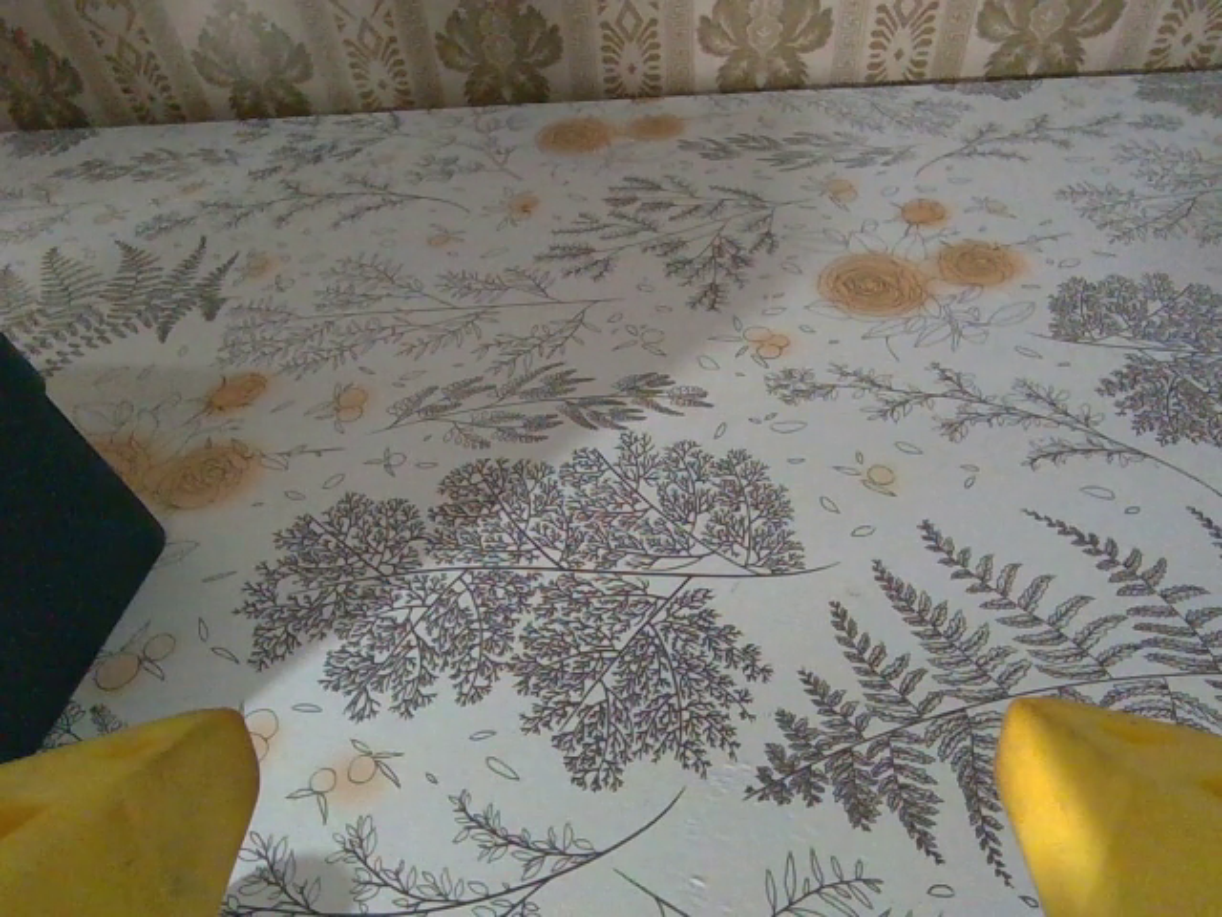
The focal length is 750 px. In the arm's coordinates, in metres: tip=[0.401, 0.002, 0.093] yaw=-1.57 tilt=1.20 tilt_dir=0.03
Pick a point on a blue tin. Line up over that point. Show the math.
Blue tin: pixel (42, 554)
Spot straight below the gripper: (655, 901)
Gap right in the image ≈ -0.145 m
Gap up in the image ≈ 0.070 m
Image right, in the arm's axes = (cos(yaw), sin(yaw)) = (cos(-1.57), sin(-1.57)) = (0.001, -1.000)
Image up, in the arm's axes = (-sin(yaw), cos(yaw)) = (1.000, 0.001)
Move = gap right × image right + gap up × image up = -0.145 × (0.001, -1.000) + 0.070 × (1.000, 0.001) = (0.070, 0.145) m
Goal = tip + move = (0.401, 0.002) + (0.070, 0.145) = (0.471, 0.147) m
Distance to move = √(0.070² + 0.145²) = 0.161 m
Lined up to begin with (within 0.02 m)? 0.161 ≥ 0.02, so no
